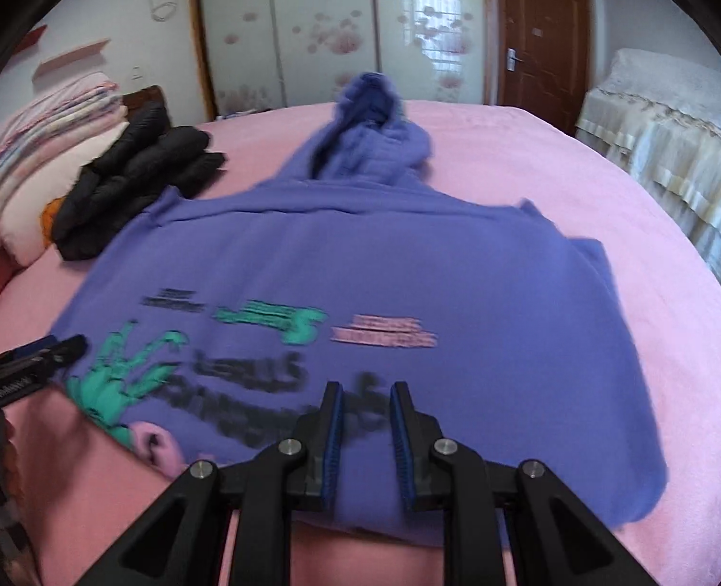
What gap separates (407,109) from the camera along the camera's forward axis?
2.929ft

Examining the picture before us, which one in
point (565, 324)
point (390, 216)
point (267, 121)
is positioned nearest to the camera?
point (565, 324)

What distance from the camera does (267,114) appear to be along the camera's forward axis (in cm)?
112.5

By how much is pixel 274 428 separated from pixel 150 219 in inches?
12.00

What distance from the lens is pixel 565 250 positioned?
180mm

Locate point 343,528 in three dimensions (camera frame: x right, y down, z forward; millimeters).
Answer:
(-7, 87, 84)

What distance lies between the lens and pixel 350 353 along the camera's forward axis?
0.135m

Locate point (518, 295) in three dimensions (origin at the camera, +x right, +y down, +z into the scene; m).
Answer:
(0.092, 0.000, 0.153)

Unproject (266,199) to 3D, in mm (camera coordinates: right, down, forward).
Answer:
(-89, -90, 260)

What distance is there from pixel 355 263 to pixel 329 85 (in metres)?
2.041

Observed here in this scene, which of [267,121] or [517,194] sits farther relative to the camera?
[267,121]

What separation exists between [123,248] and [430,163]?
16.11 inches

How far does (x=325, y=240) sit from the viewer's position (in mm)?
204

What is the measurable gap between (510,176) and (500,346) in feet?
1.048

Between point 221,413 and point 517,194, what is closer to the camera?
point 221,413

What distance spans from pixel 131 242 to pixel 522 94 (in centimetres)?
277.0

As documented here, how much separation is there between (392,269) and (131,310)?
190 millimetres

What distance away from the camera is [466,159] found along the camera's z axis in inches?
15.73

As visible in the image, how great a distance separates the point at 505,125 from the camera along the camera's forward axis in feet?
2.187

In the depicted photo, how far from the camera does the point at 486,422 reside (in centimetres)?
10.6

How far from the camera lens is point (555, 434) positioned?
96mm

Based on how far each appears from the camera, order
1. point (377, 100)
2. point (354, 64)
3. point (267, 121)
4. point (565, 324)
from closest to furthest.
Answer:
point (565, 324), point (377, 100), point (267, 121), point (354, 64)

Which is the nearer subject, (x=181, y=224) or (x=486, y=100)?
(x=181, y=224)
